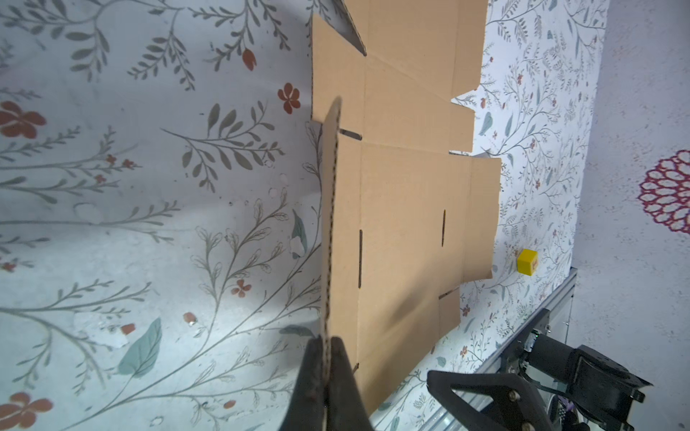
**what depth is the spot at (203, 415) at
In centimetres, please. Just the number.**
15.8

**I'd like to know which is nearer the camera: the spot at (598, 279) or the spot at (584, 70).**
spot at (584, 70)

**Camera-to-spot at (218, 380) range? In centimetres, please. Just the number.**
15.9

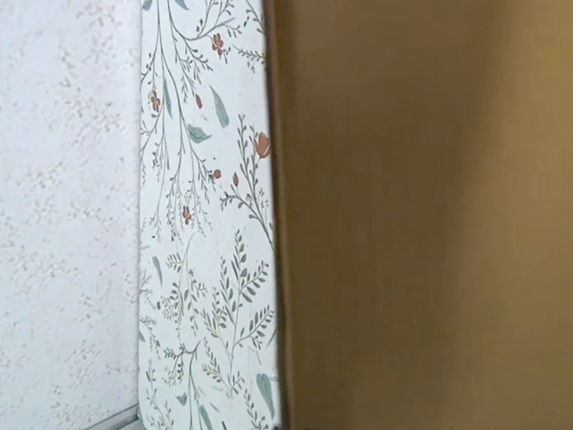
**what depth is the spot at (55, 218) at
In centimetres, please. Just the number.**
49.5

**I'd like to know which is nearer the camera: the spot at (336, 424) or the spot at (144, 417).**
spot at (336, 424)

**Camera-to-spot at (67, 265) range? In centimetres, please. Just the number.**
52.6

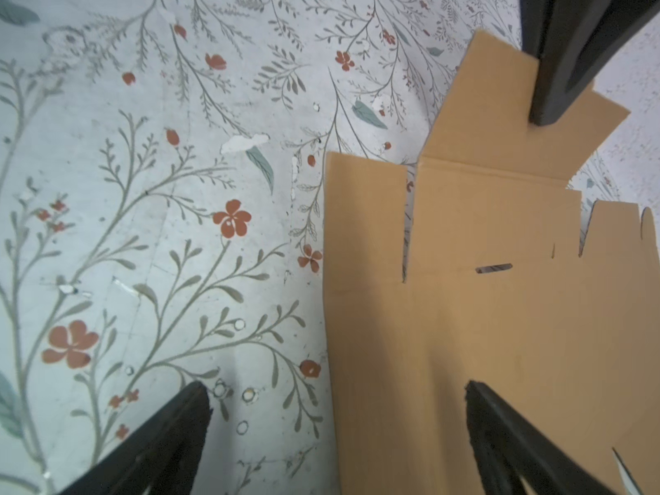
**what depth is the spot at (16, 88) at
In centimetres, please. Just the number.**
12.6

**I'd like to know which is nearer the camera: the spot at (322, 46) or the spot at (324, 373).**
spot at (324, 373)

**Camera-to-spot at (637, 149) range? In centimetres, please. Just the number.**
42.3

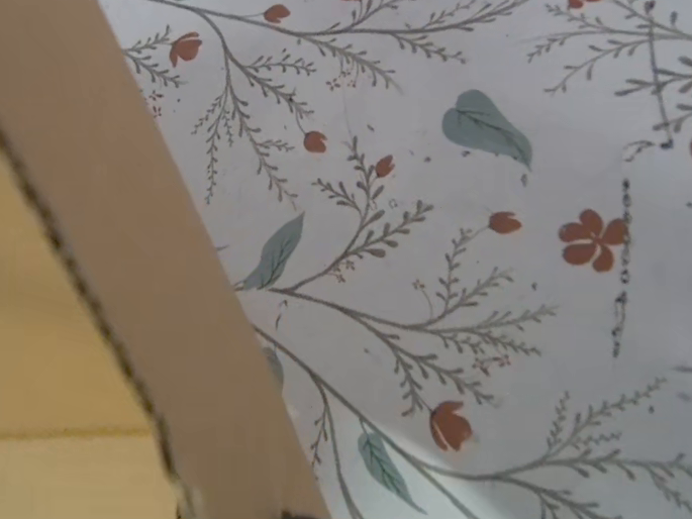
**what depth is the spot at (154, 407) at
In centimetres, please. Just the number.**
6.9

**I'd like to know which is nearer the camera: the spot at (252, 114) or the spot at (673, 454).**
spot at (673, 454)

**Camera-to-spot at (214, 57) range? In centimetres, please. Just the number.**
26.5

